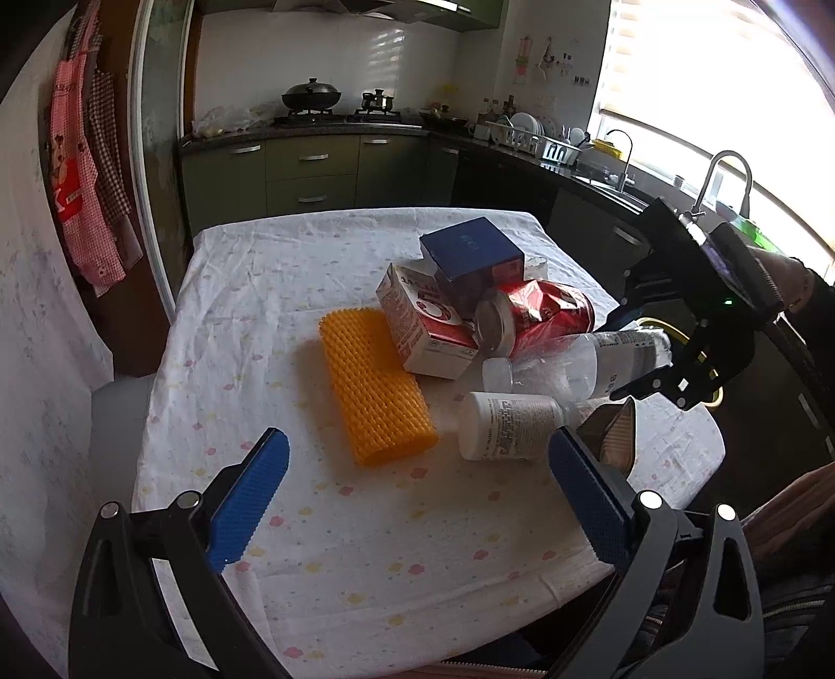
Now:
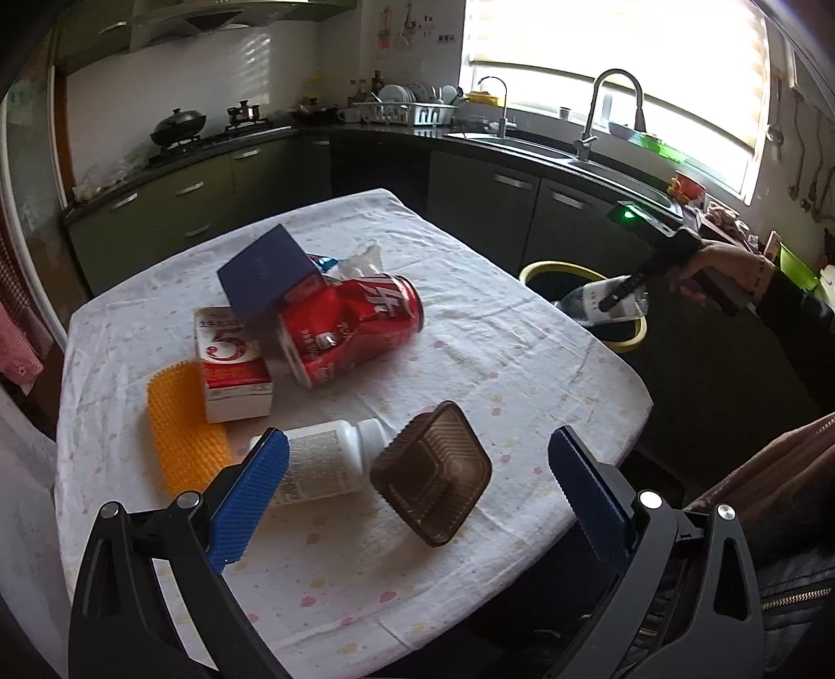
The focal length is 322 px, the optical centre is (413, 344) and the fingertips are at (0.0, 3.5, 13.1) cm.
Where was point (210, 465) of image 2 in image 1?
[414, 409]
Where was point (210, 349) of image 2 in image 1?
[419, 304]
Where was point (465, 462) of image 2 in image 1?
[615, 454]
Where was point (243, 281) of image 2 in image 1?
[452, 252]
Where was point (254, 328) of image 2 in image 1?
[454, 298]
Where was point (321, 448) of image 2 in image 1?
[540, 412]
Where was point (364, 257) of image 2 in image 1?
[536, 270]
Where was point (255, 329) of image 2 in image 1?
[455, 299]
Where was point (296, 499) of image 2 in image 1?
[503, 454]
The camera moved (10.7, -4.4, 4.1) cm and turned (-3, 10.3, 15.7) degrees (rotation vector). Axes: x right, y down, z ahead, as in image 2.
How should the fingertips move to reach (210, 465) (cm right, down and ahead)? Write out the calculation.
Same point in image 1: (414, 409)
Lens distortion: too large to triangulate
Depth ≈ 17.1 cm
Right of the camera ≈ -13.5 cm
Down from the camera ≈ 8.0 cm
From the fingertips = (right, down, depth) − fingertips = (-13.5, 8.0, 17.1) − (0.0, 3.5, 13.1) = (-13.5, 4.5, 4.0) cm
Is that point where the fingertips would close? no
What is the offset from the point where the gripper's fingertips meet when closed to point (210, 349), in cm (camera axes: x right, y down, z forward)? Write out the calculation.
Same point in image 1: (419, 304)
Lens distortion: too large to triangulate
Depth ≈ 21.5 cm
Right of the camera ≈ -15.9 cm
Down from the camera ≈ 0.4 cm
From the fingertips = (right, down, depth) − fingertips = (-15.9, 0.4, 21.5) − (0.0, 3.5, 13.1) = (-15.9, -3.1, 8.4) cm
Is that point where the fingertips would close? no
